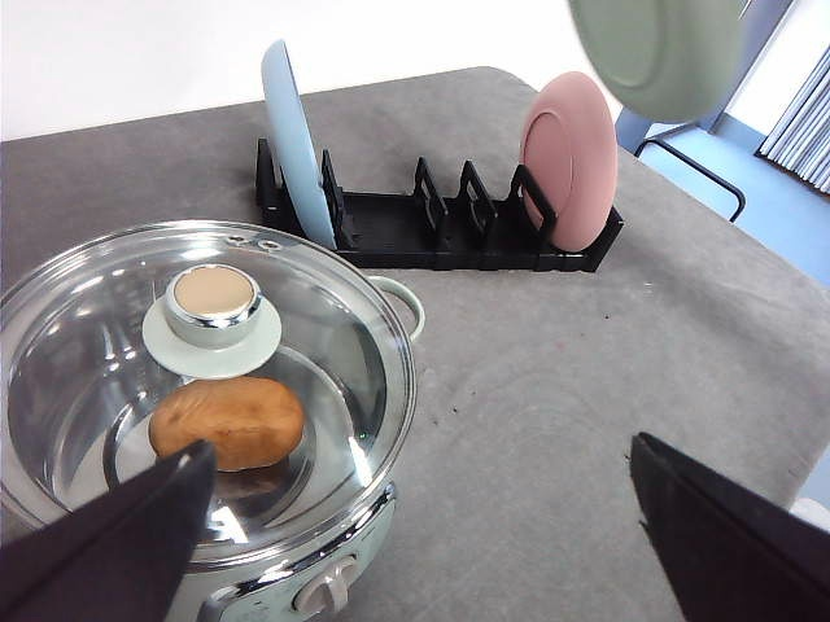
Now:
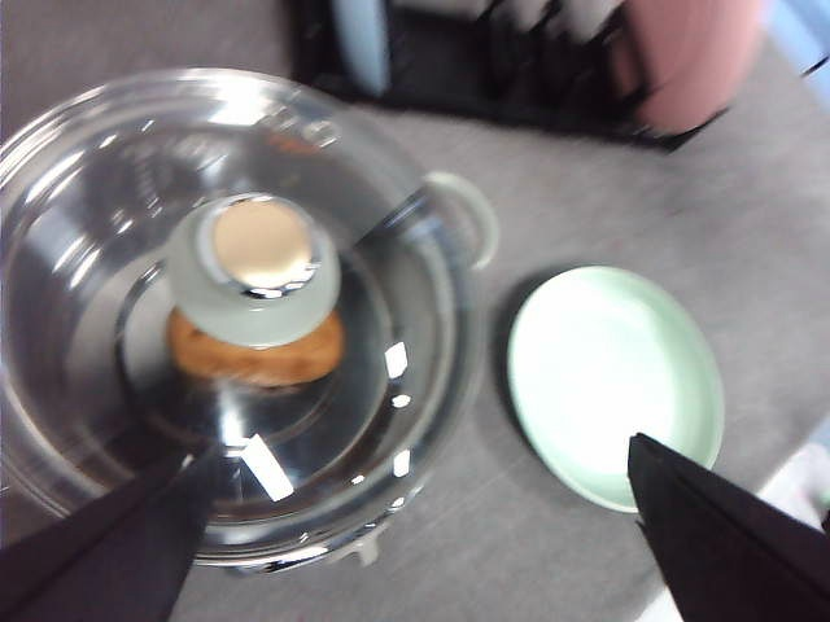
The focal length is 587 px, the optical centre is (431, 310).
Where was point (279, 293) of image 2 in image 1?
[230, 322]
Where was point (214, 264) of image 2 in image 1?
[178, 309]
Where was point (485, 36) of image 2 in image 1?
[421, 205]
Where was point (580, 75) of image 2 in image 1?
[493, 217]
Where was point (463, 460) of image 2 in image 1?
[446, 547]
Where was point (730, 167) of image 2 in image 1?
[649, 277]
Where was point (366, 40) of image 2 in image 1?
[310, 204]
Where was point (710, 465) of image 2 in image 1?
hidden
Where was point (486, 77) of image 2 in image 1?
[421, 235]
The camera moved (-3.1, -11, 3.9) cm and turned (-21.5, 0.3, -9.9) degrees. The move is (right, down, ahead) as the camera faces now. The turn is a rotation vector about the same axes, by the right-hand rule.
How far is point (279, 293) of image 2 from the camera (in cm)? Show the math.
Match in image 1: (230, 322)
Lens distortion: small
With the camera's turn undone = (230, 322) rotated by (21.5, -0.3, 9.9) degrees = (232, 54)
Parallax in y = 54 − 293 = -239 px
Pixels from centre = 54 − 310 = -256 px
Depth = (focal length × move down − pixels from centre × move ahead) / parallax = (587 × (-11) − (-256) × 3.9) / (-239) = (-6457 − (-998.4)) / (-239) = -5458.6 / (-239) = 22.8 cm
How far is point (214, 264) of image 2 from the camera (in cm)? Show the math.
Match in image 1: (178, 309)
Lens distortion: small
With the camera's turn undone = (178, 309) rotated by (21.5, -0.3, 9.9) degrees = (176, 28)
Parallax in y = 28 − 264 = -236 px
Pixels from centre = 28 − 310 = -282 px
Depth = (focal length × move down − pixels from centre × move ahead) / parallax = (587 × (-11) − (-282) × 3.9) / (-236) = (-6457 − (-1099.8)) / (-236) = -5357.2 / (-236) = 22.7 cm
